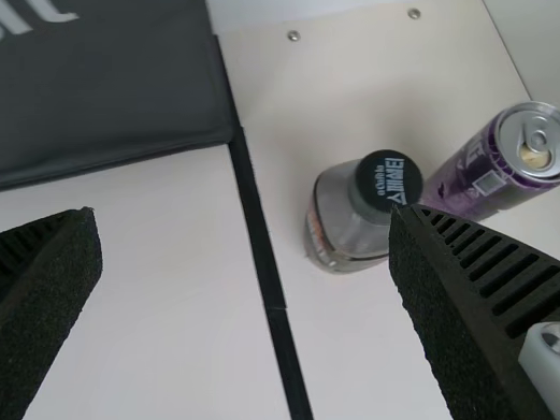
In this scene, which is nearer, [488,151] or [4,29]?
[4,29]

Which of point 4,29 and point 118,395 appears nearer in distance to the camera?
point 4,29

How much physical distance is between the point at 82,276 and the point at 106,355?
0.29 metres

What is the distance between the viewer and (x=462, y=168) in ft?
0.97

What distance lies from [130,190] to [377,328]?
257mm

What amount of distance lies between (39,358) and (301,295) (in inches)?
11.94

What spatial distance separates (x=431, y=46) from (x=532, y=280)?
441 mm

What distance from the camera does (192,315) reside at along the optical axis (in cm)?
36.8

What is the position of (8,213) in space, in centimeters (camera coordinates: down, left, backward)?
(0.3, 25.2, -38.6)

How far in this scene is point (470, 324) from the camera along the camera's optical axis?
7.3 cm

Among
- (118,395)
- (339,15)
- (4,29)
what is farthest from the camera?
(339,15)

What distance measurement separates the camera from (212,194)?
0.40 m

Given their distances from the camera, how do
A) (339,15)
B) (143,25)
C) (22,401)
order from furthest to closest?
(339,15) > (143,25) > (22,401)

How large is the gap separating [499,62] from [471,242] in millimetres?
443

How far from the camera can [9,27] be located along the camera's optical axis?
0.22m

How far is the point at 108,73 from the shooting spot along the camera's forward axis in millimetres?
281

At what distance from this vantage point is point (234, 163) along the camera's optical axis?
1.341 ft

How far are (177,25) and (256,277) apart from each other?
0.22 metres

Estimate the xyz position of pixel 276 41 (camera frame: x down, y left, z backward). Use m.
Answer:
(-0.184, 0.004, -0.451)

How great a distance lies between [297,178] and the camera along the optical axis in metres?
0.41

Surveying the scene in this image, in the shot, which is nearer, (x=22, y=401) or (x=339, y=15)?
(x=22, y=401)

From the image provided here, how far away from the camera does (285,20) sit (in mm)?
459

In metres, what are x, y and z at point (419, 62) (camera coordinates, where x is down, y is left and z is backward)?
(-0.160, -0.151, -0.451)
